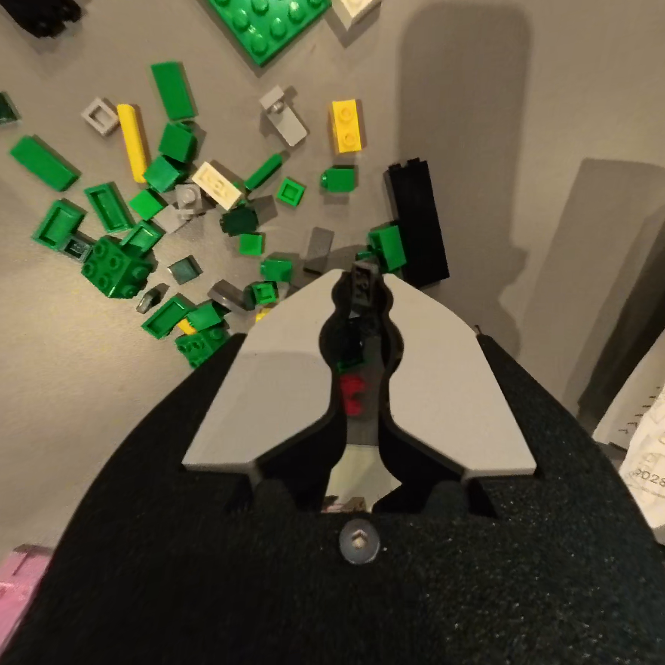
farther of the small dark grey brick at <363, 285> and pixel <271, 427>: the small dark grey brick at <363, 285>
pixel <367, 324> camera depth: 5.5 inches
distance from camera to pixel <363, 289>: 5.2 inches
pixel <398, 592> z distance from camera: 1.9 inches
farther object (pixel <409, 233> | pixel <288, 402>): pixel <409, 233>
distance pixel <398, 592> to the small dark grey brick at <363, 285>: 3.9 inches
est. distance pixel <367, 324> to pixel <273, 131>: 3.2 inches
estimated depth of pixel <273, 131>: 4.8 inches
